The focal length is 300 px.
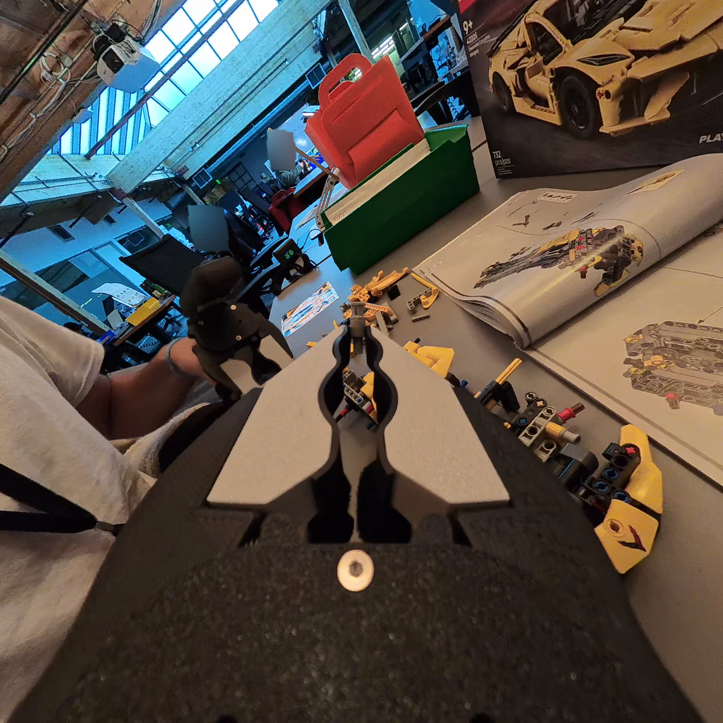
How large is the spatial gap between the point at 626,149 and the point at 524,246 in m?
0.142

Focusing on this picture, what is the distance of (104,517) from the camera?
29.8 cm

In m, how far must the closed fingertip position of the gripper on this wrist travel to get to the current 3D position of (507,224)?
0.358

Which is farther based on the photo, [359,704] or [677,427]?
[677,427]

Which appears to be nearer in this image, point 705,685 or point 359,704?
point 359,704

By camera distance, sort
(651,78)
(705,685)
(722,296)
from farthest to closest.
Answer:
1. (651,78)
2. (722,296)
3. (705,685)

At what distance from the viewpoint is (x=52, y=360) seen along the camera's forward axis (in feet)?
1.241

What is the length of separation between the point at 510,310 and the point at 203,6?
732.9cm

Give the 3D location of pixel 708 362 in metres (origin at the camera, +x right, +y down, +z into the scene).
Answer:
(0.200, 0.001, 0.174)

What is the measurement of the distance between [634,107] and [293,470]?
0.456 m

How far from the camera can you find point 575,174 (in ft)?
1.296

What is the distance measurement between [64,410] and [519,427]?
446 millimetres

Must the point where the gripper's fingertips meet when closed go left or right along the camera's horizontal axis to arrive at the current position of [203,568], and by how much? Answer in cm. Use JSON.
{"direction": "left", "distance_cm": 2.5}

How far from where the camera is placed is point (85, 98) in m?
3.672

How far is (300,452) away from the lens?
7.4cm

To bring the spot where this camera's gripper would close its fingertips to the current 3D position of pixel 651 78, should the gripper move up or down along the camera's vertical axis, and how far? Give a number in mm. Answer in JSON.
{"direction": "up", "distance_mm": 241}

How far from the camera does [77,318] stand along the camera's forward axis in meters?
4.665

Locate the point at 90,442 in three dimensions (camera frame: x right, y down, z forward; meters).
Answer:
(-0.297, 0.089, 0.333)

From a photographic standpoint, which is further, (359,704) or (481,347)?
(481,347)

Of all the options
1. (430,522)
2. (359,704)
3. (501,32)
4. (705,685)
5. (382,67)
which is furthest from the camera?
(382,67)

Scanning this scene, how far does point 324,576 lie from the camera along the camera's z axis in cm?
4.9

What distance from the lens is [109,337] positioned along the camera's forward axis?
141.97 inches

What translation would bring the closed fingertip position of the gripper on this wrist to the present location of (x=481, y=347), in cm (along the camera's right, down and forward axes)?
(11.4, 0.2, 13.3)

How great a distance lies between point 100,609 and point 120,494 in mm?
372

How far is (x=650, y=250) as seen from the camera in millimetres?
222

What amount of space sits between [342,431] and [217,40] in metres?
7.485

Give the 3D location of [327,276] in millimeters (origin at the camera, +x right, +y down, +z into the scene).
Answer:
(-79, -193, 693)
